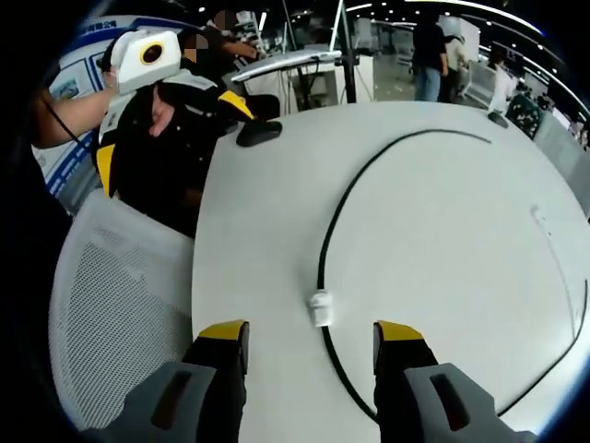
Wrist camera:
From the viewpoint of this photo, the point at x=442, y=117 is 36 centimetres away.
In camera coordinates, the point at x=241, y=324 has a depth of 9 centimetres.
Comparing how far the point at x=429, y=152 and the point at x=362, y=302 are from the camera, the nearer is the point at x=362, y=302.
Taking depth into account, the point at x=147, y=299 and the point at x=362, y=302 are 27 centimetres apart.
